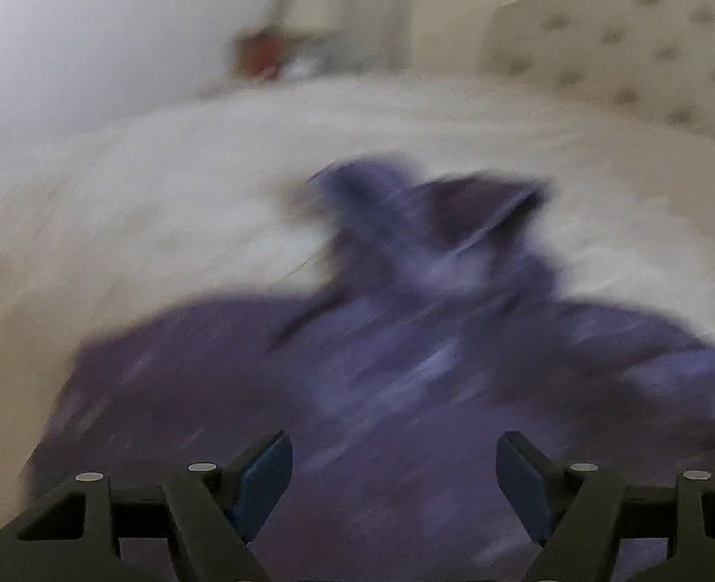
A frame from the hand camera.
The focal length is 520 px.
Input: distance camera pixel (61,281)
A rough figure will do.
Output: 33 cm
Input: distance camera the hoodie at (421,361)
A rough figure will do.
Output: 31 cm
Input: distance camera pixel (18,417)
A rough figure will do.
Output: 23 cm
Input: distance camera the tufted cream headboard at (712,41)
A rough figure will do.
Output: 99 cm
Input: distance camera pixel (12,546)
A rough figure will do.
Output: 6 cm
